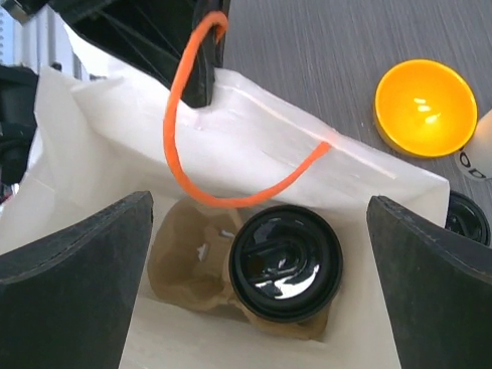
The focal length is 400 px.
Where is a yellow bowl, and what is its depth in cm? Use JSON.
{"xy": [426, 108], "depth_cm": 45.8}
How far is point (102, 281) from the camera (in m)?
0.106
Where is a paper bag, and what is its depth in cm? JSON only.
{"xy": [99, 141], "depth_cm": 25.0}
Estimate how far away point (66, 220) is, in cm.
22.1
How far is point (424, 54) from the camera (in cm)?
50.4
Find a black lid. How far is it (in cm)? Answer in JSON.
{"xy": [287, 251], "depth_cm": 29.1}
